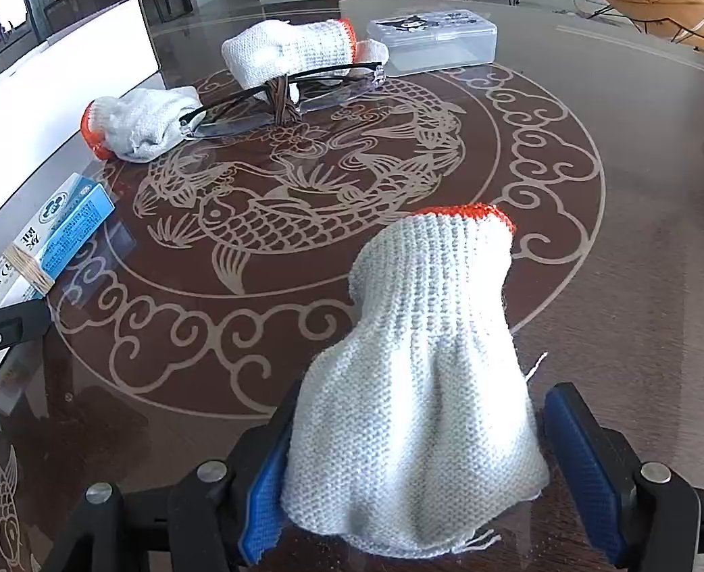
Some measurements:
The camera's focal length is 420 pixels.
the grey knit glove @ (423,392) distance to camera (cm) ... 9.2
estimated depth of the spot at (638,269) (cm) ... 14.0
lens-to-spot at (123,286) distance (cm) ... 18.6
the spot at (250,539) to the grey knit glove @ (423,392) straight line (cm) ... 5.0
the spot at (144,242) to the spot at (123,286) dist (cm) ... 2.9
the spot at (556,71) distance to camera (cm) ... 25.9
